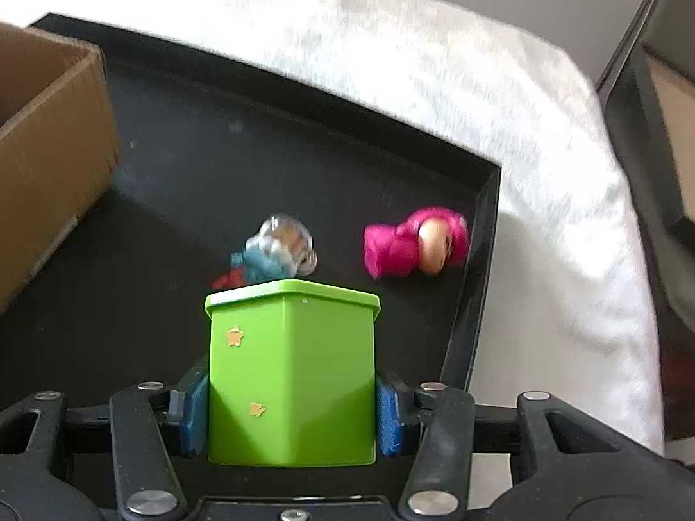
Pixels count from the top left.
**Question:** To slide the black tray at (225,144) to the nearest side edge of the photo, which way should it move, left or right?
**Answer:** left

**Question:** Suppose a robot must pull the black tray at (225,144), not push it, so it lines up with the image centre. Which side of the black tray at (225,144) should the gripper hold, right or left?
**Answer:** right

